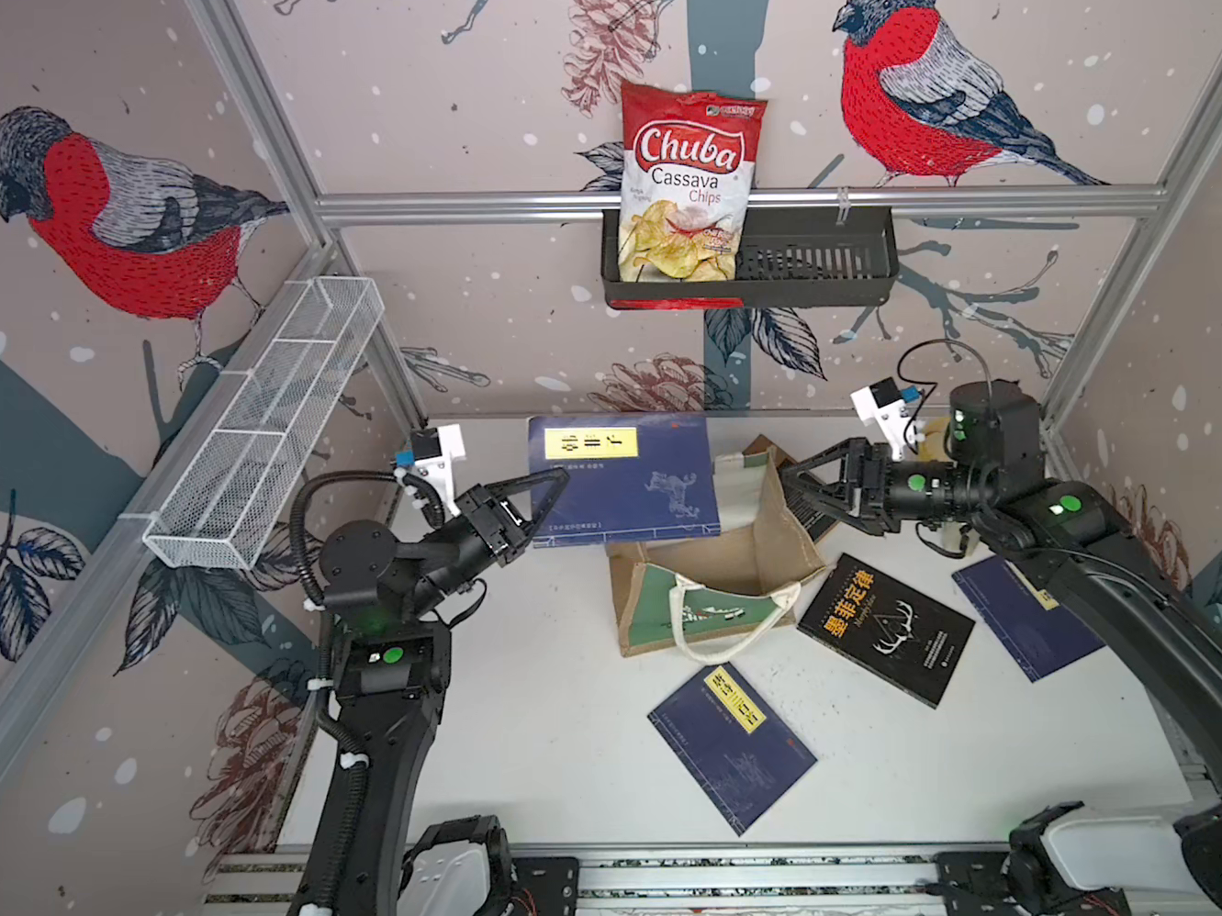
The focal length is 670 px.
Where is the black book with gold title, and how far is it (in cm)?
(907, 636), 93.5 cm
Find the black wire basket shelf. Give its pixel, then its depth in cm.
(790, 256), 108.7 cm
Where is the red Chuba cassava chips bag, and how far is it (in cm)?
(684, 200), 86.3 cm
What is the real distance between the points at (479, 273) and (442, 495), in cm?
58.5
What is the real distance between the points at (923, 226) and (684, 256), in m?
0.393
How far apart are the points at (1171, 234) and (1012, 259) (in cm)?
20.9
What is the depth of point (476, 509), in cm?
58.8
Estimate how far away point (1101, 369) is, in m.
1.141
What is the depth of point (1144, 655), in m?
0.469
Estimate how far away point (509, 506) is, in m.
0.629
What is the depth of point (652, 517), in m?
0.672
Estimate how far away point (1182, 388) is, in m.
0.931
